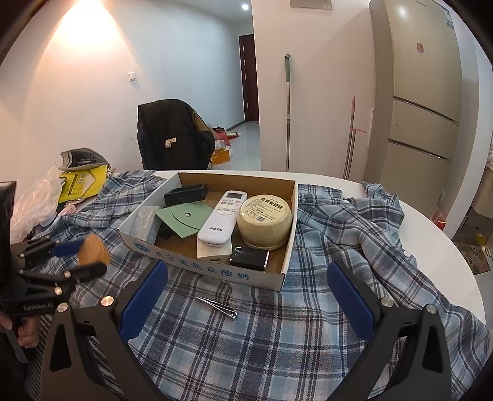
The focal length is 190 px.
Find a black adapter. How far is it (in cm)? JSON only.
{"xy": [249, 259], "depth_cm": 20.3}
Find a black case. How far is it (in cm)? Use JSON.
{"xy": [185, 194], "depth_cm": 30.0}
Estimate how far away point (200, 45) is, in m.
2.112
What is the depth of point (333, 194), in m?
0.342
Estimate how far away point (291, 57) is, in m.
1.094
